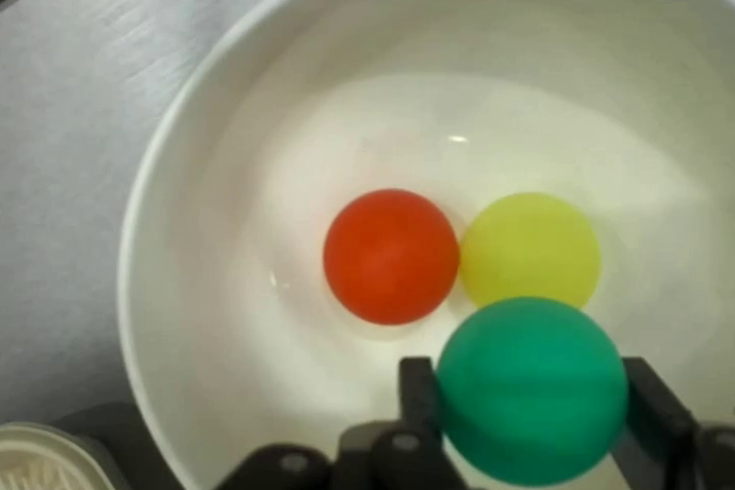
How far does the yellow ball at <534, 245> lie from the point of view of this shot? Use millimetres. 209 millimetres
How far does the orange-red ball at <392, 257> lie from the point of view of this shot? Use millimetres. 210 millimetres
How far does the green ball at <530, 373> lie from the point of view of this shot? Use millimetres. 151 millimetres
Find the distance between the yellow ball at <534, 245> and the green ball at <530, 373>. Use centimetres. 6.7 centimetres
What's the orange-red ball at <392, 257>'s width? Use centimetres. 3.9 centimetres
